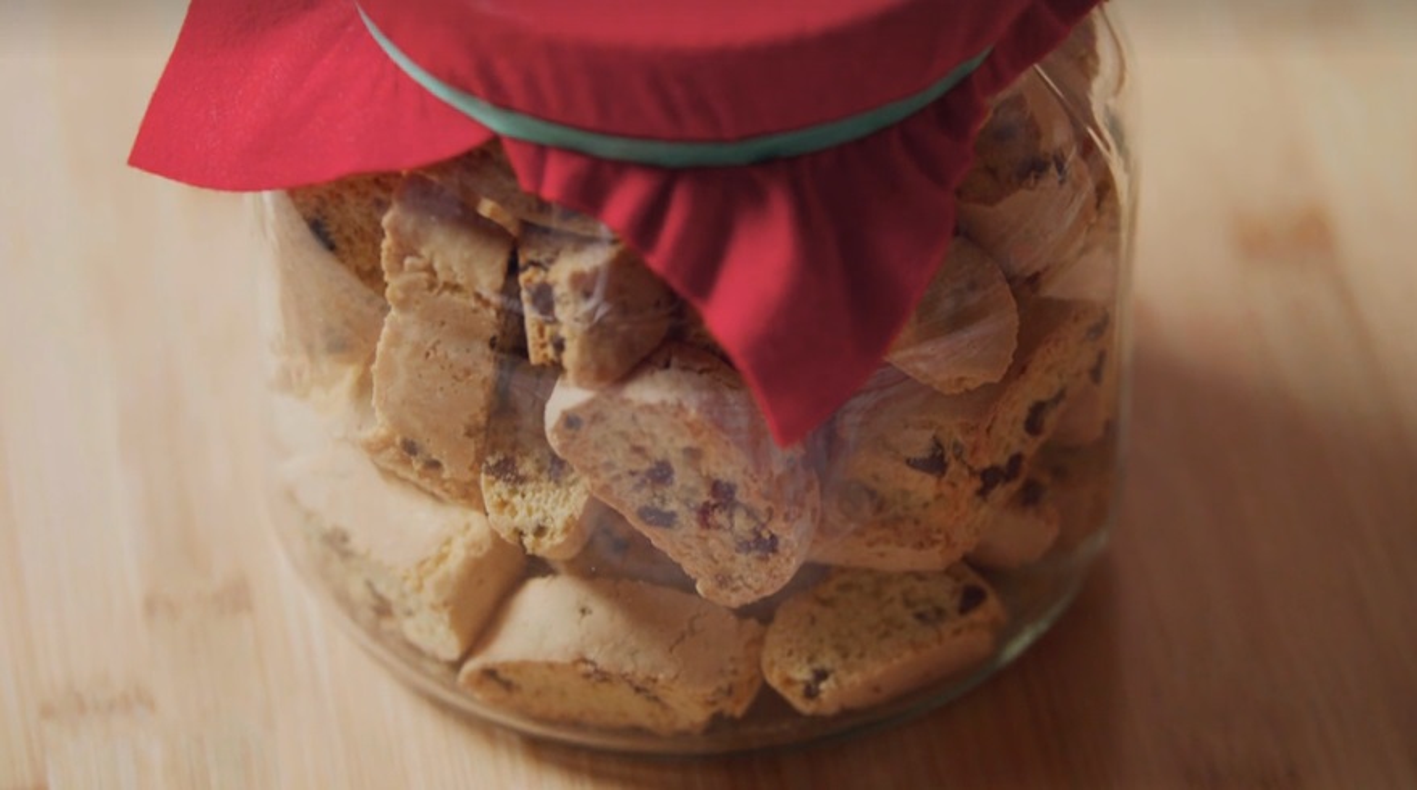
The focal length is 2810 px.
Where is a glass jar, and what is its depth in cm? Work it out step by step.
Position in the image: (661, 469)
Opposite edges: (274, 489), (1119, 411)
Size in the image = √((1119 - 274)² + (489 - 411)²) = 849 px
True size ≈ 14.4 cm
Depth = focal length · true size / size in the image = 2810 · 14.4 / 849 = 47.7 cm
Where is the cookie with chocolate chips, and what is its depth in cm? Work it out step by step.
Position in the image: (692, 471)
Opposite edges: (563, 378), (798, 565)
Size in the image = √((798 - 563)² + (565 - 378)²) = 300 px
True size ≈ 4.8 cm
Depth = focal length · true size / size in the image = 2810 · 4.8 / 300 = 45.0 cm
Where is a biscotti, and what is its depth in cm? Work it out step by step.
Position in the image: (440, 340)
Opposite edges: (434, 489), (444, 192)
Size in the image = √((444 - 434)² + (489 - 192)²) = 297 px
True size ≈ 4.9 cm
Depth = focal length · true size / size in the image = 2810 · 4.9 / 297 = 46.4 cm
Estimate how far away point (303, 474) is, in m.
0.52
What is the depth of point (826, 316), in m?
0.42
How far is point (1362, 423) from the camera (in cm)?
55.0
